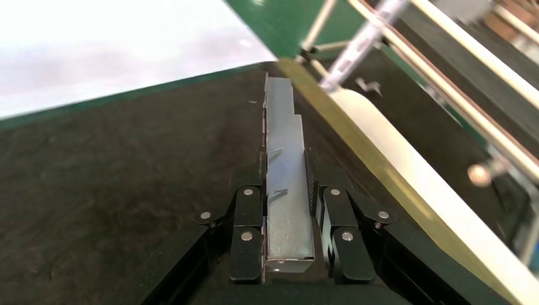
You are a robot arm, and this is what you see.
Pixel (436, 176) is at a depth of 47.8cm.
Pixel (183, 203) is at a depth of 25.1cm.
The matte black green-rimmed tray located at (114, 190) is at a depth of 23.4cm.
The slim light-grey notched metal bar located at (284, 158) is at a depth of 15.9cm.
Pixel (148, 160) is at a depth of 26.1cm.
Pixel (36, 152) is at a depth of 22.8cm.
